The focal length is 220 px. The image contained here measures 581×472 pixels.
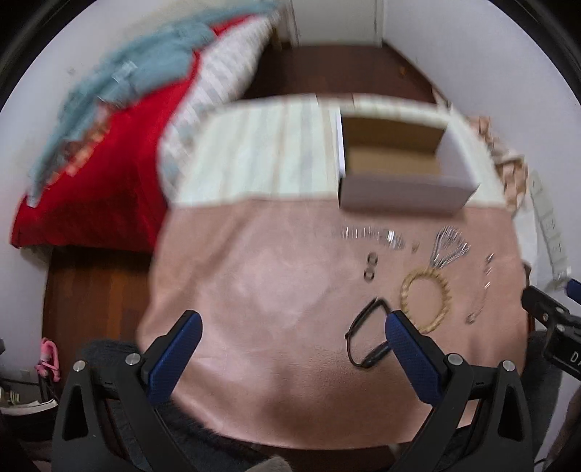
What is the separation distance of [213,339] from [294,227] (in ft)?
0.549

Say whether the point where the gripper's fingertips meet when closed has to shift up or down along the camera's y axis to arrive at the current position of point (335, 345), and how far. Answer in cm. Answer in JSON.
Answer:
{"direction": "down", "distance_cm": 7.1}

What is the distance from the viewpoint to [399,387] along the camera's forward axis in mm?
188

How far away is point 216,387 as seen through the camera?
209 millimetres

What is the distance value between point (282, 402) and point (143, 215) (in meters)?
0.452

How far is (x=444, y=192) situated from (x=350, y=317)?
187 millimetres

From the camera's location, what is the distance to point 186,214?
0.304 m

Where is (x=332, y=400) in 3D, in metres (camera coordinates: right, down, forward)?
(0.042, 0.164, 0.194)

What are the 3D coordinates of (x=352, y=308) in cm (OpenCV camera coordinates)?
(6.5, 6.8, 23.0)

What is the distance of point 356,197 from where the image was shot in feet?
0.836

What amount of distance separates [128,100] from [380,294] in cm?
84.4

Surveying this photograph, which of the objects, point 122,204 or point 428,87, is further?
point 428,87

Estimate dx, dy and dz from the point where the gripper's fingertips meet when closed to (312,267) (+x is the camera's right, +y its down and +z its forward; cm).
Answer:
(2.3, -1.1, 12.2)

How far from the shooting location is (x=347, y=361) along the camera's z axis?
209 millimetres

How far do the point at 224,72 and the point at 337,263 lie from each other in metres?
0.621

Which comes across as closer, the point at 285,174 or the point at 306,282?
the point at 306,282

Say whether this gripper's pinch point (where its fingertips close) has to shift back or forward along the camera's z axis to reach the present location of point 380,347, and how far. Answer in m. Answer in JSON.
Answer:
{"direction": "forward", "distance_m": 0.057}

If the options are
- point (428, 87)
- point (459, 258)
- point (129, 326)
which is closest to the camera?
point (459, 258)

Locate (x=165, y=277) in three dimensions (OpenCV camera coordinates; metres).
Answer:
(-0.175, 0.042, 0.268)

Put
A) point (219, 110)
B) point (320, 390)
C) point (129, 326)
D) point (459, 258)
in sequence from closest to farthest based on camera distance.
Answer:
1. point (320, 390)
2. point (459, 258)
3. point (219, 110)
4. point (129, 326)

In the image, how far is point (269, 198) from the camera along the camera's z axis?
0.965ft

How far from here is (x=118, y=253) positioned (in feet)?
2.741

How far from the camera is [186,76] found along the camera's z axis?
17.17 inches

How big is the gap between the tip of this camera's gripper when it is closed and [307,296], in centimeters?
11.4

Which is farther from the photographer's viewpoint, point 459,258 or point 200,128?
point 200,128

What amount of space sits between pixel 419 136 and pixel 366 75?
1366 millimetres

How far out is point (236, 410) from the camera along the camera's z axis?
19.7 centimetres
